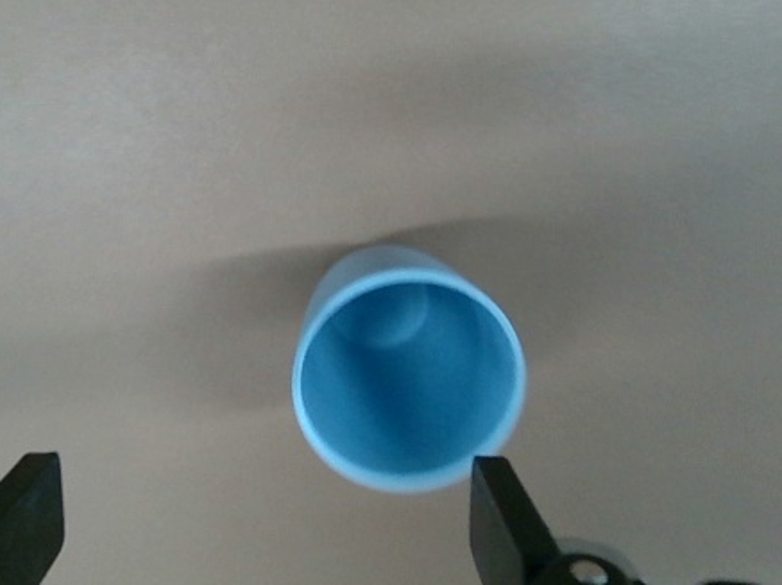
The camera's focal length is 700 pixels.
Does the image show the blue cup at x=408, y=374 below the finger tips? no
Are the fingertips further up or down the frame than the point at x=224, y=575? up
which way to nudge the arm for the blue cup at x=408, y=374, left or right right
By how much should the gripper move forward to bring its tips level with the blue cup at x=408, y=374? 142 millimetres
